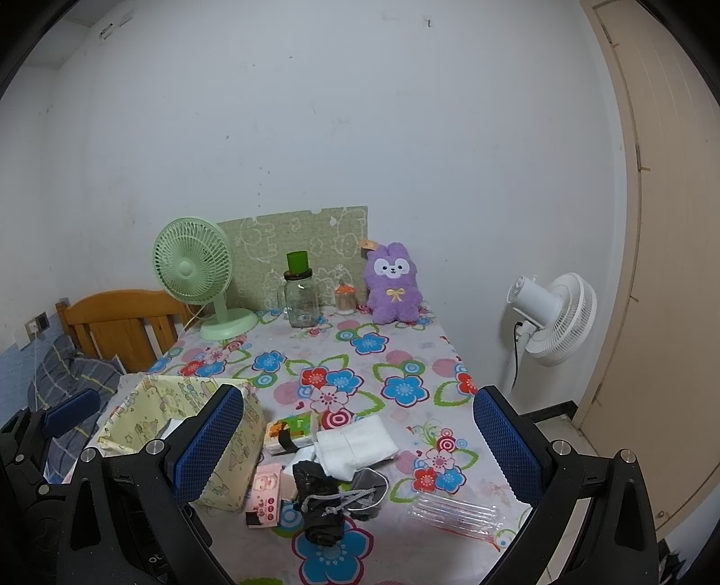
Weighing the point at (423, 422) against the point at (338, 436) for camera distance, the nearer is the point at (338, 436).
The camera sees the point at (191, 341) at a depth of 66.2 centimetres.
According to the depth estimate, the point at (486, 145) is 65.6 centimetres from the camera.
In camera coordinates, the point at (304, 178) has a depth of 69.7 centimetres.
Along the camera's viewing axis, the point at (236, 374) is 52.7 centimetres out.
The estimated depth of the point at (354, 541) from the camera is 21.9 centimetres.
